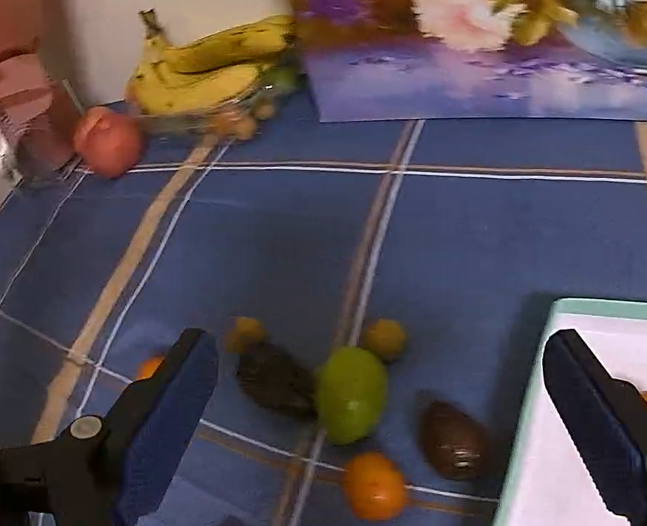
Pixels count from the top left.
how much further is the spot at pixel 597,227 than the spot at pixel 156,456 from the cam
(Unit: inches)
6.8
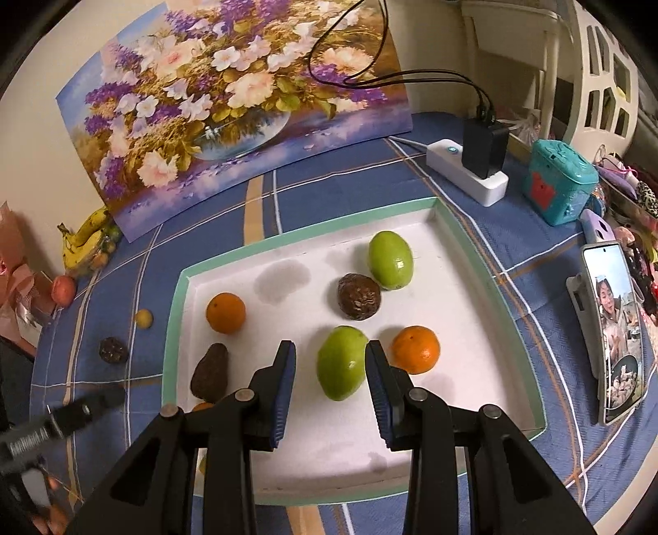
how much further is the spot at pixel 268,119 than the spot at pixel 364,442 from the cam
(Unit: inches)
6.5
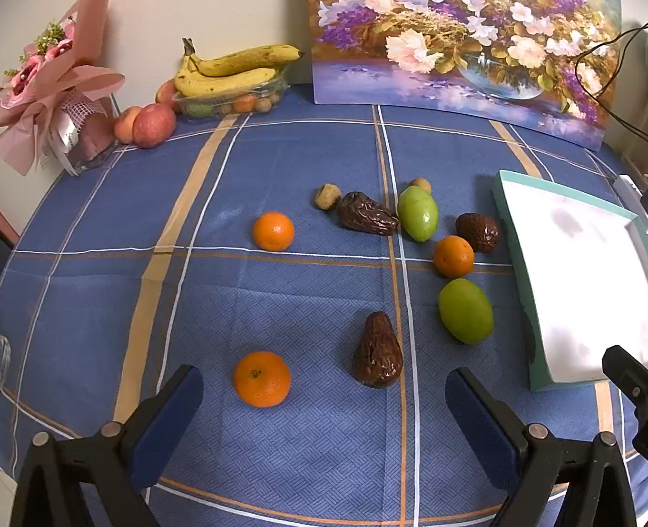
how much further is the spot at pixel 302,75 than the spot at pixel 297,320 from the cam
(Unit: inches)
9.1
